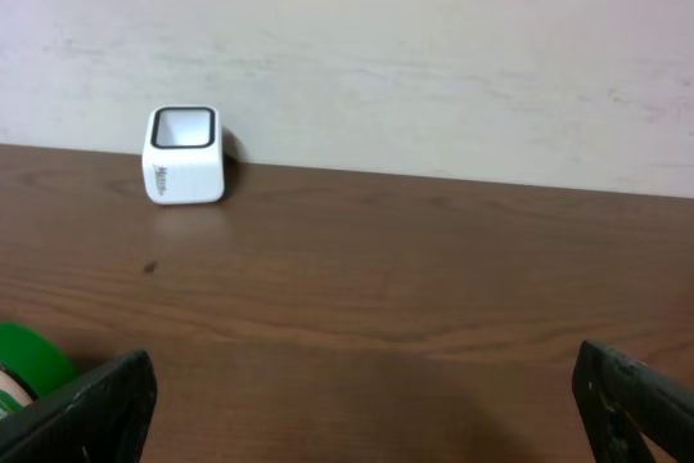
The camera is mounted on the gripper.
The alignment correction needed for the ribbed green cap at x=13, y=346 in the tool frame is 7 in left and 3 in down.
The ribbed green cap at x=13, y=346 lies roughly 9 in from the fingertips.
